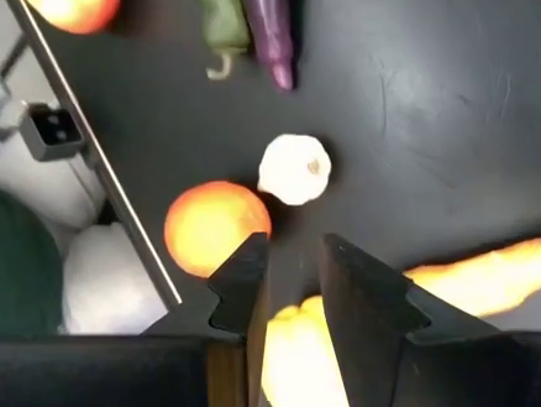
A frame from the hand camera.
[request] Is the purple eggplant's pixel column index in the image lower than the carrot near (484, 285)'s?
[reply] yes
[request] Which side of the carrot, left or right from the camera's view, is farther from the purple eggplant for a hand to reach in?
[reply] right
